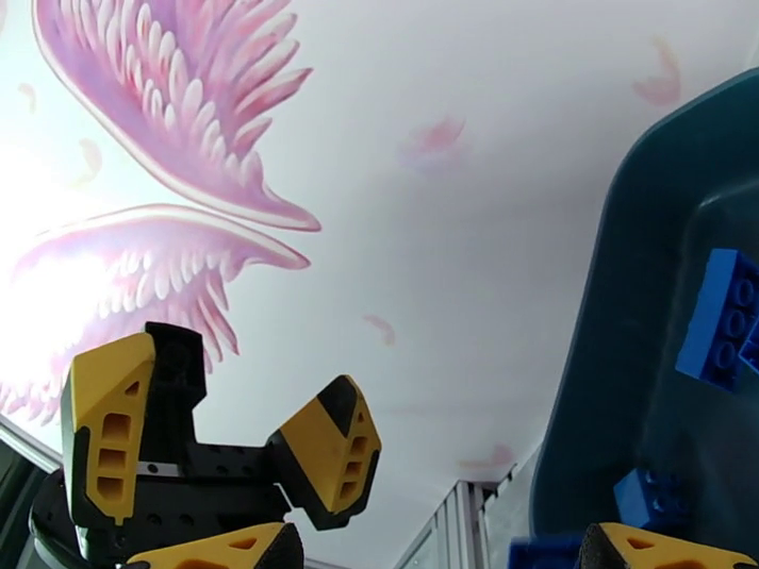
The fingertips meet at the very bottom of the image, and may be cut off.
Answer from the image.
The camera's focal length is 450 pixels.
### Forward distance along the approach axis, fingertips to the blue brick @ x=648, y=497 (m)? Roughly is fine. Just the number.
0.07

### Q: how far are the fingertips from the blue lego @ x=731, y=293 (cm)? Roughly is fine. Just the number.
17

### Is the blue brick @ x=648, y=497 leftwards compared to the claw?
no

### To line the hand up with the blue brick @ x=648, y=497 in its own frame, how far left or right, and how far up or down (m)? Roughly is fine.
right 0.10, down 0.07

